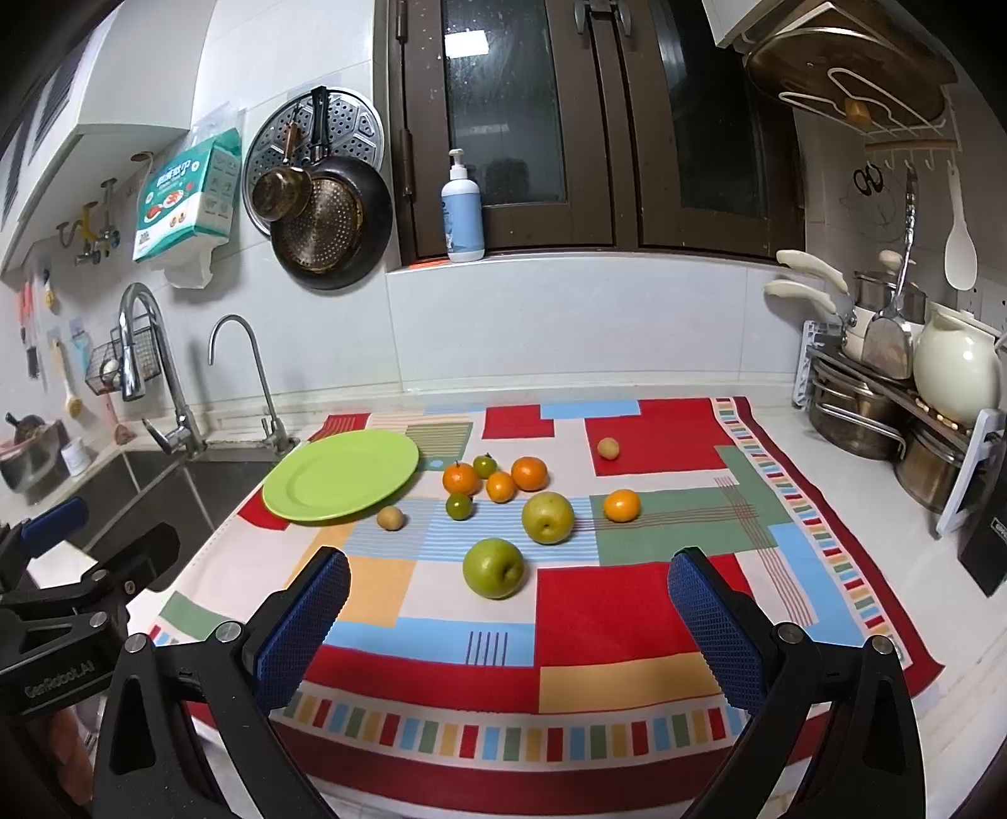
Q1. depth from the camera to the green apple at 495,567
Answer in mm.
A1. roughly 290 millimetres

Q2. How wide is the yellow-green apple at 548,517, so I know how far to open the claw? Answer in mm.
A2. roughly 49 millimetres

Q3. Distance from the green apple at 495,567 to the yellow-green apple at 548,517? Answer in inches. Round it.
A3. roughly 3 inches

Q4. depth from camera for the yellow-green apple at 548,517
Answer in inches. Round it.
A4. roughly 14 inches

